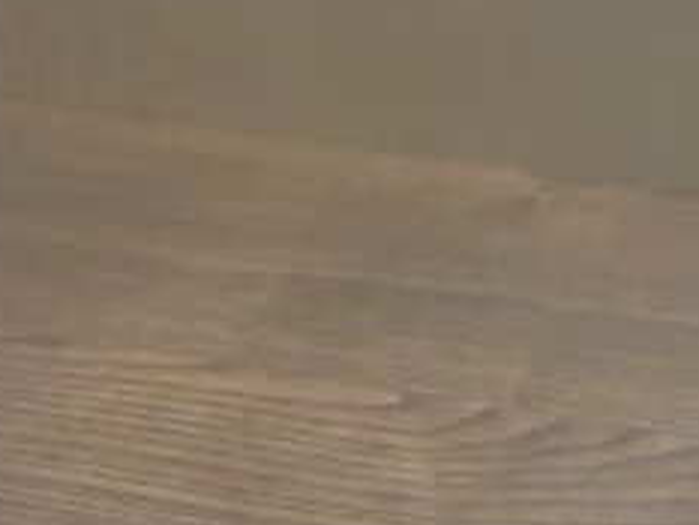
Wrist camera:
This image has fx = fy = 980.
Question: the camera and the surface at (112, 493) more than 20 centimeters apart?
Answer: yes

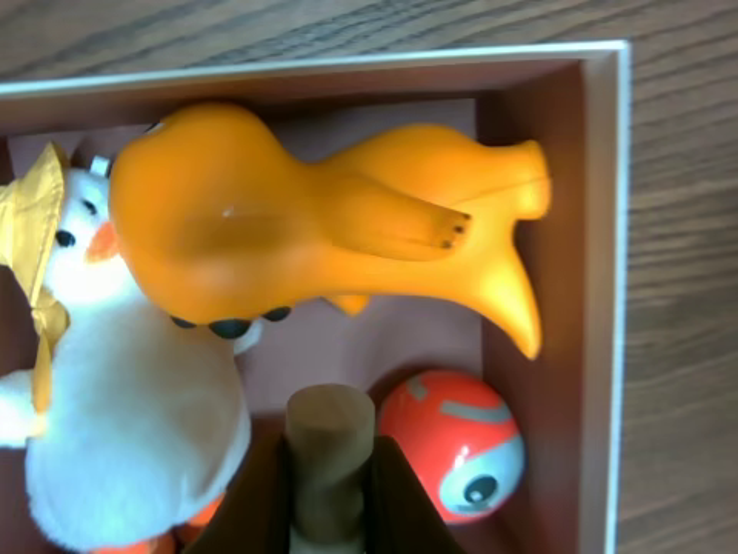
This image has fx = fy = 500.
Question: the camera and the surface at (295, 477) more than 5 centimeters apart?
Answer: yes

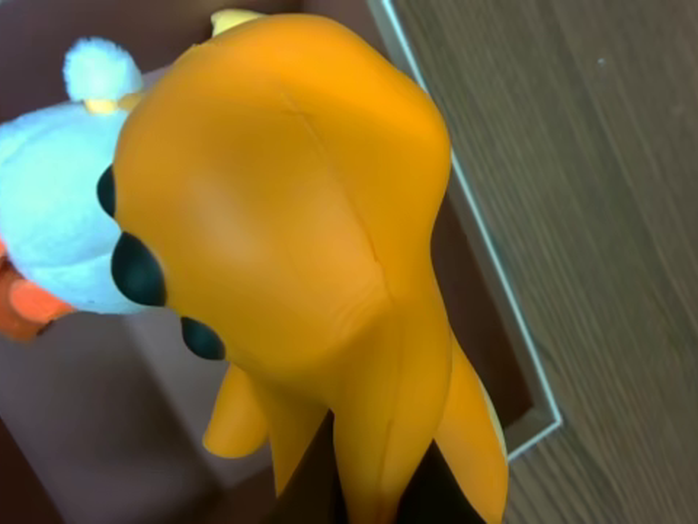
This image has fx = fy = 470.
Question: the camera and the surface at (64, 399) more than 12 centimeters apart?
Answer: yes

